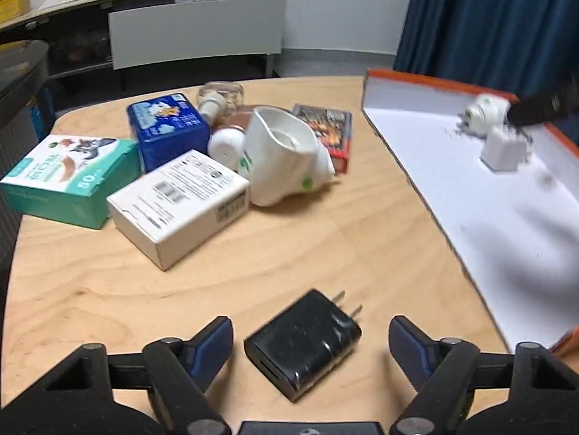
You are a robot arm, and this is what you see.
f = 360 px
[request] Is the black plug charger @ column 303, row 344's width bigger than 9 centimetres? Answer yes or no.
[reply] No.
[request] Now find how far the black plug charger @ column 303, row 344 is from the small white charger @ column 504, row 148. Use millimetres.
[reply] About 282 millimetres.
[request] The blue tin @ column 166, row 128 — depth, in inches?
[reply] About 9.7 inches.
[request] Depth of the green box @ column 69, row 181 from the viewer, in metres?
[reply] About 0.194 metres.
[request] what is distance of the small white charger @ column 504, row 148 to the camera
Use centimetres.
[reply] About 30.4 centimetres.
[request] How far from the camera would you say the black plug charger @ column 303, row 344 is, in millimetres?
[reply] About 151 millimetres.
